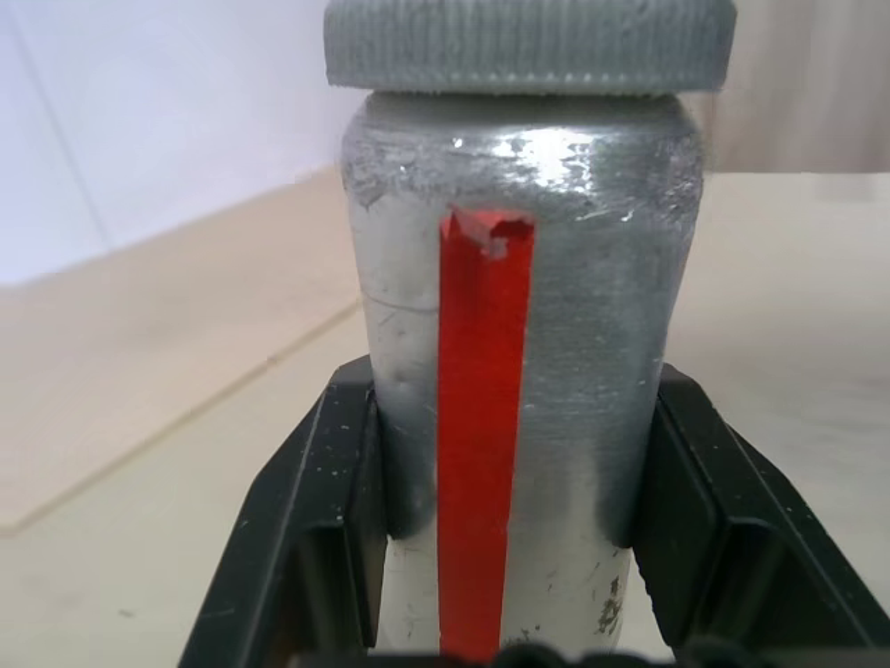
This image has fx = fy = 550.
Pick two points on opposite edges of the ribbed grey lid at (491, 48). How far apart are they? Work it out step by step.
Real size ~ 4.4 cm
Edges: (324, 48), (730, 48)
Apparent size = 730 - 324 = 406 px
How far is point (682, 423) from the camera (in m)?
0.072
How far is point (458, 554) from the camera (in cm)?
7.0
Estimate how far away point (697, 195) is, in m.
0.063
